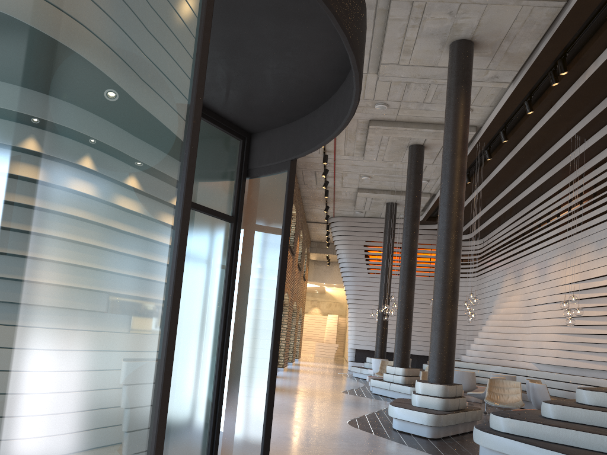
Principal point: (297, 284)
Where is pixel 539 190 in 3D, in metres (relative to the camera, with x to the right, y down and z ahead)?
(6.11, -2.37, 13.21)

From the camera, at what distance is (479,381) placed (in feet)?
46.1

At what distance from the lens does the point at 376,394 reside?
40.7ft

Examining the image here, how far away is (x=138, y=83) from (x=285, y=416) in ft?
22.6

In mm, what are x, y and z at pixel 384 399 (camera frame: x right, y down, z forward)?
(1934, 2558, 11621)

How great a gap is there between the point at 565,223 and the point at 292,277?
342 inches

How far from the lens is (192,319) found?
11.8 ft

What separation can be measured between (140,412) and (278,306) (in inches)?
90.4

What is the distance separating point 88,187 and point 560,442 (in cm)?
536

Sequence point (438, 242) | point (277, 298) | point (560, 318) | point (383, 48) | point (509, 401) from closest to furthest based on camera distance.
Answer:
point (277, 298) → point (438, 242) → point (383, 48) → point (509, 401) → point (560, 318)

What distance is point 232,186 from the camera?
3.91 m

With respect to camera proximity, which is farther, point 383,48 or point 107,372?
point 383,48

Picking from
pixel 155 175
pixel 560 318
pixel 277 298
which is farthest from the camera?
pixel 560 318

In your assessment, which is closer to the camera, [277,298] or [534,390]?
[277,298]

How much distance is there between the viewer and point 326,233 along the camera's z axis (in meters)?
23.7

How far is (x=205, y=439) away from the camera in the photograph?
3736 mm

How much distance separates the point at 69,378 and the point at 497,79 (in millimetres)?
9721

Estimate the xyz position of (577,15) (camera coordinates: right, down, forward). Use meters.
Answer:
(3.86, -3.71, 7.22)

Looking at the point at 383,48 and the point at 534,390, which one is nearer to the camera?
the point at 383,48

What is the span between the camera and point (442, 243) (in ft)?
25.7

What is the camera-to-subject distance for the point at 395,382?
11830 millimetres

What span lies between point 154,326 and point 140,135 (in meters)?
0.50

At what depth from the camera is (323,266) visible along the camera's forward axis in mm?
33877
